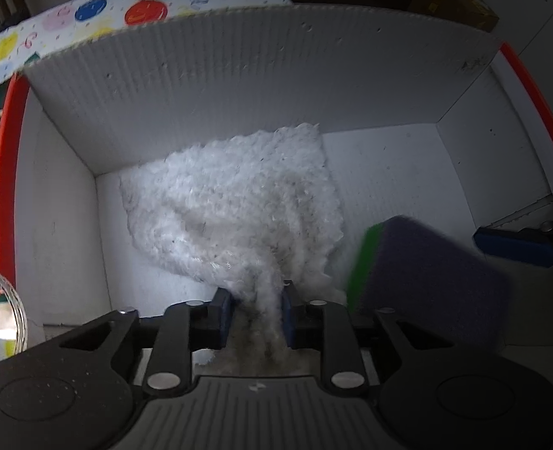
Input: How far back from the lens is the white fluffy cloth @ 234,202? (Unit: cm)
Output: ~18.6 centimetres
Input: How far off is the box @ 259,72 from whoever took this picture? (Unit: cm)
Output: ~14.4 centimetres
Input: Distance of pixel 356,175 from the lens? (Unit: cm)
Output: ~21.4 centimetres
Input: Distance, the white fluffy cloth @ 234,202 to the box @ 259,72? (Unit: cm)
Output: ~7.7 centimetres
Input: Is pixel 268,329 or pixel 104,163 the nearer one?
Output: Pixel 268,329
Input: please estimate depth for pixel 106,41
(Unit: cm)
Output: ~9.6 centimetres
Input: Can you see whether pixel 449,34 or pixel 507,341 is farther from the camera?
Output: Pixel 507,341
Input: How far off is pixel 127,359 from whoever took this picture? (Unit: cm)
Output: ~7.3 centimetres
